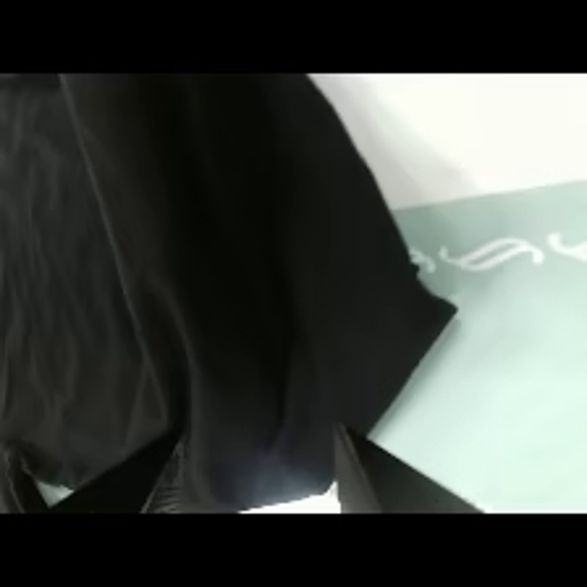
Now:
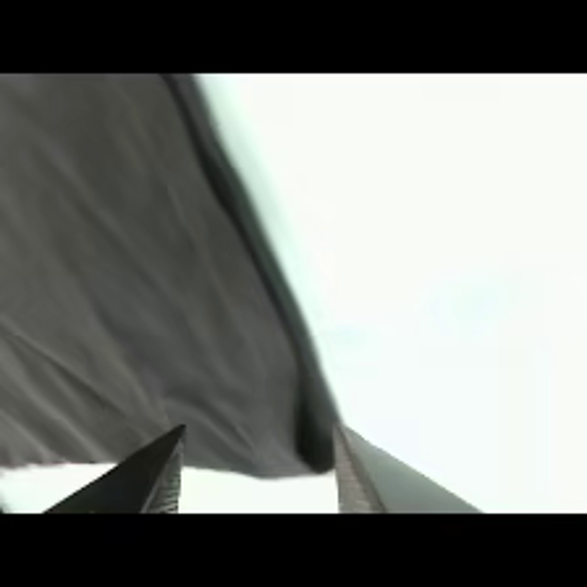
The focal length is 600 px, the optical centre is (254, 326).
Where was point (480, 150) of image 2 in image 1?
out of view
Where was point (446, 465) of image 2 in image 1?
out of view
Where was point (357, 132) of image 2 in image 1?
out of view
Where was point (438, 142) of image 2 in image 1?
out of view
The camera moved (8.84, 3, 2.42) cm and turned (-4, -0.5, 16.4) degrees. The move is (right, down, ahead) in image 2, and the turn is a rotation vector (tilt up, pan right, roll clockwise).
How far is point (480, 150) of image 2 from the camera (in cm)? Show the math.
Same point in image 1: out of view, so can't triangulate
Depth by eye ≈ 13.9 cm
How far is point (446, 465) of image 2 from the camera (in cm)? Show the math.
Same point in image 1: out of view, so can't triangulate
Depth by eye ≈ 19.9 cm
